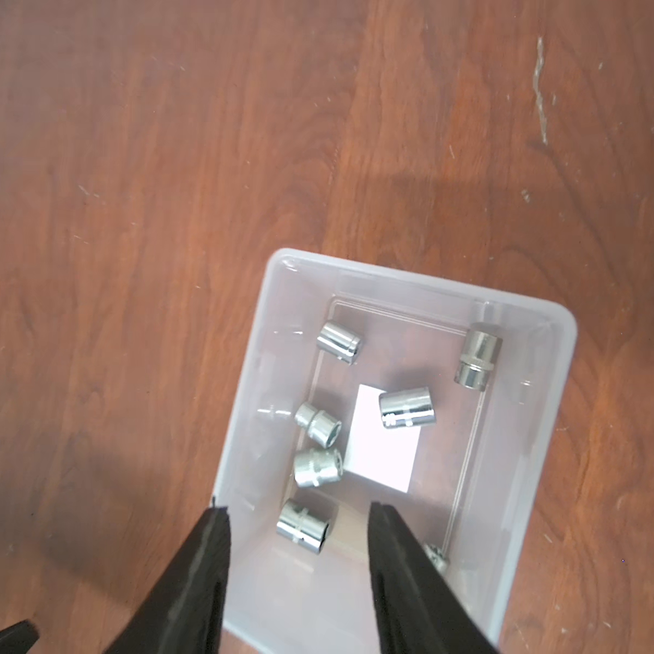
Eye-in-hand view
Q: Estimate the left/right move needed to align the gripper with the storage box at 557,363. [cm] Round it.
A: Probably 8 centimetres to the right.
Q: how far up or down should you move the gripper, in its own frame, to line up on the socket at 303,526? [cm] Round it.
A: It's 9 centimetres down.
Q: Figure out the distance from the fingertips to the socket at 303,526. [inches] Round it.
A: It measures 4 inches.
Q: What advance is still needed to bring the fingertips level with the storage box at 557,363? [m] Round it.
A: The storage box at 557,363: 0.04 metres.
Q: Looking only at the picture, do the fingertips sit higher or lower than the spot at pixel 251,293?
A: The fingertips are lower in the picture.
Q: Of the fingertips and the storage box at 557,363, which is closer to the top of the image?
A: The storage box at 557,363 is nearer the top of the image than the fingertips.
